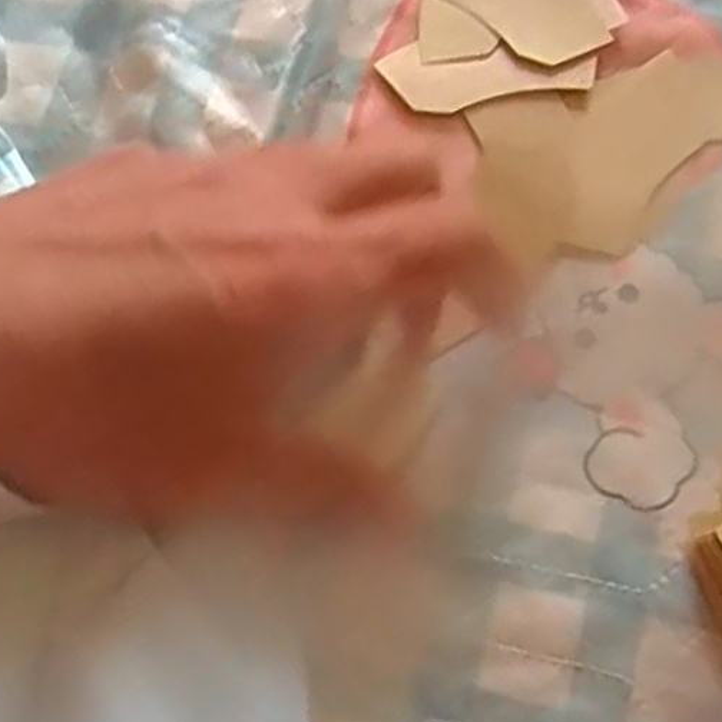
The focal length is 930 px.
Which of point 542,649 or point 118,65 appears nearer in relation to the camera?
point 542,649

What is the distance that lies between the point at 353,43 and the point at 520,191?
6.5 centimetres

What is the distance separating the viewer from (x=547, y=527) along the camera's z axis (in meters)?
0.229

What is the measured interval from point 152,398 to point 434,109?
0.127 m

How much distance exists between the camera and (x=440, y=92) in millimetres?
262

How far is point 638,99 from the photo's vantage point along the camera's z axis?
25.8 cm

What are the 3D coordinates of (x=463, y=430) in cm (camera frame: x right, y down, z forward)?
(2.6, 1.8, 23.8)

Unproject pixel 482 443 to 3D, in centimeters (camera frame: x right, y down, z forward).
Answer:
(3.1, 2.1, 23.7)

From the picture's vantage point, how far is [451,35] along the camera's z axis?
0.266 metres

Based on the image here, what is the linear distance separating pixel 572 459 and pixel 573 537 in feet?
0.065

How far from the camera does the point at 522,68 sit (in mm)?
262

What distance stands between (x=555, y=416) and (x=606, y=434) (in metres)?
0.014

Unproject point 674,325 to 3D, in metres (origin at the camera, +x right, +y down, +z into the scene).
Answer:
(0.082, -0.009, 0.241)

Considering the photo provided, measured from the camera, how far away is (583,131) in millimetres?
258

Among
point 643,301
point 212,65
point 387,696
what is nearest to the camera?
point 387,696

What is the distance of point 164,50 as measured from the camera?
0.861 ft

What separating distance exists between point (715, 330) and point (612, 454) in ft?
0.141

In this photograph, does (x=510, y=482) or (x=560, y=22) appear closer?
(x=510, y=482)

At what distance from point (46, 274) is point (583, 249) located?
140mm

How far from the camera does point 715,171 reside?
25.1 cm

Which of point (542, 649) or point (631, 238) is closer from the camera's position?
point (542, 649)

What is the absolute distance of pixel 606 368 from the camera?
240 millimetres

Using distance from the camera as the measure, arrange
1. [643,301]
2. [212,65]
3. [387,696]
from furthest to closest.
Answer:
[212,65] > [643,301] > [387,696]
